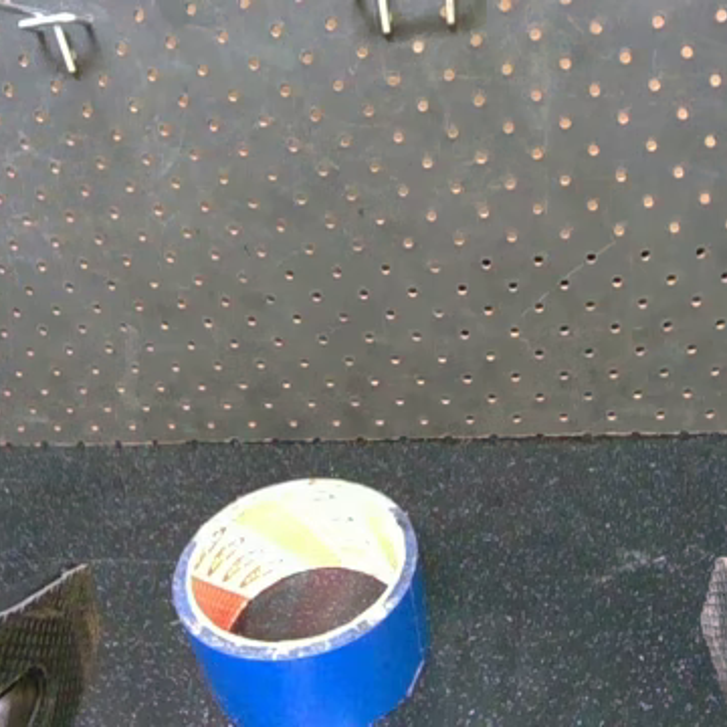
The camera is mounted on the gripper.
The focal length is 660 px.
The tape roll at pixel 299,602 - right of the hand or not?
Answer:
No
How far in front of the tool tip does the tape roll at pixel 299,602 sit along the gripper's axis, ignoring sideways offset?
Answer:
That'd be 13.2 centimeters.
